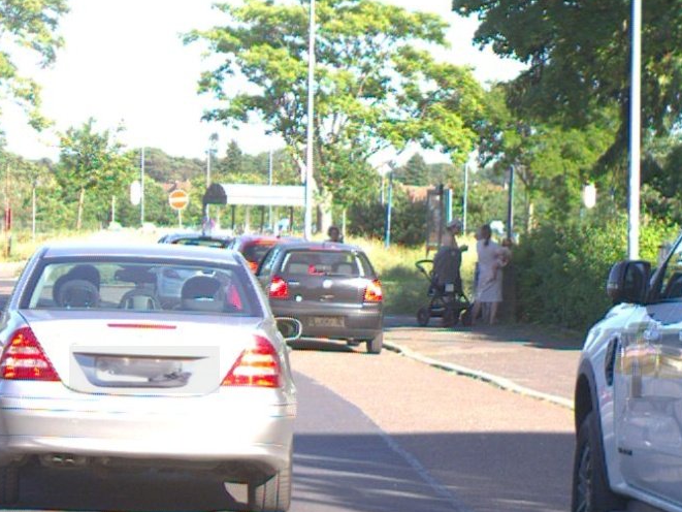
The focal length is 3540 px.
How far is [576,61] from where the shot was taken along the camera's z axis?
59.0m

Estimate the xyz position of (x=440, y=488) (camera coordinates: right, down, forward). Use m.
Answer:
(0.61, 1.42, 21.70)

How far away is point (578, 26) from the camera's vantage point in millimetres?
51501

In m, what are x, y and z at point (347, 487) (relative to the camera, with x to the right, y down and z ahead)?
(0.04, 1.40, 21.60)

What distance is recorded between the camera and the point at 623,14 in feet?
171

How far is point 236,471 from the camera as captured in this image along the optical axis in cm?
1785

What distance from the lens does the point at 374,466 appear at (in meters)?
23.6

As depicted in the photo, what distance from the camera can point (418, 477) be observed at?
74.2 feet

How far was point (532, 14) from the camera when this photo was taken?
52082 mm

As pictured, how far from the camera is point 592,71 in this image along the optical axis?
53944 mm

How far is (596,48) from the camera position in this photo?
174ft
